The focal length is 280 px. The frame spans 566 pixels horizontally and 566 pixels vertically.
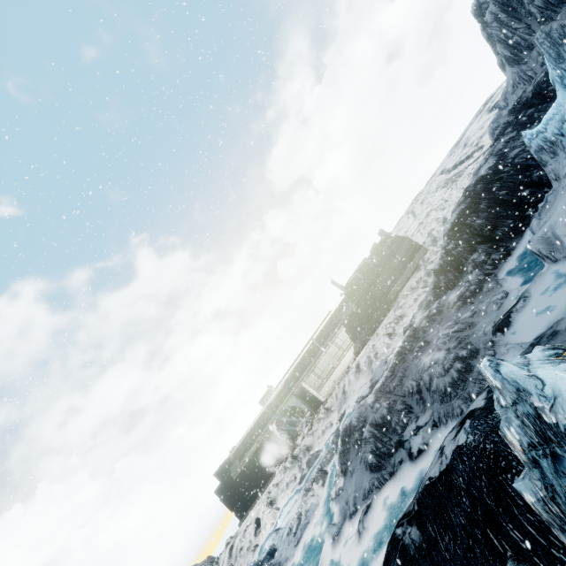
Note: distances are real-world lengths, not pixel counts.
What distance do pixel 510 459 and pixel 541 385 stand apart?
4384 millimetres

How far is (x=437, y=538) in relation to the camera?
5.63 m

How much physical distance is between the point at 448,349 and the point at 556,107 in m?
9.02

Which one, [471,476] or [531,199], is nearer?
[471,476]

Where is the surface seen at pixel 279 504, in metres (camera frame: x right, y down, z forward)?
(-0.31, 17.12, 21.88)

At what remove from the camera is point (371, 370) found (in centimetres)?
2208

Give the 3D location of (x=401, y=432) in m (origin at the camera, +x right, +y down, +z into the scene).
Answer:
(4.42, 5.57, 10.52)

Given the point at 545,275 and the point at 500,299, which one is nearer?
the point at 545,275

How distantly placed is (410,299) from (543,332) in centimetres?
1673

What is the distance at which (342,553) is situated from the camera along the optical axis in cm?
1001

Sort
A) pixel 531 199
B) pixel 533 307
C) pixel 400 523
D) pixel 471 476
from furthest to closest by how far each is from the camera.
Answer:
pixel 531 199 → pixel 533 307 → pixel 400 523 → pixel 471 476

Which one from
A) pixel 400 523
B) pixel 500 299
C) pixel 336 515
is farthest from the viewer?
pixel 336 515

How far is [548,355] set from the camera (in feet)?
7.50

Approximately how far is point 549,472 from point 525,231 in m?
15.0

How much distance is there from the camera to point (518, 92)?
25281mm

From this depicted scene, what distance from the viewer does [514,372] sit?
2154mm

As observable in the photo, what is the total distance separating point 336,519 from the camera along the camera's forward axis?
11.9 meters

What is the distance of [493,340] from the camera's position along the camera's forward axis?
31.3 ft

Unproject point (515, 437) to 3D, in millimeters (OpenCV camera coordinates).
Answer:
(1793, 1192, 2186)

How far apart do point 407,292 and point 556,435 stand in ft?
81.8

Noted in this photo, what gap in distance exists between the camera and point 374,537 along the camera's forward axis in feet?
29.7

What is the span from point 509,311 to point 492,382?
31.7 ft

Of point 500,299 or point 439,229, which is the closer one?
point 500,299
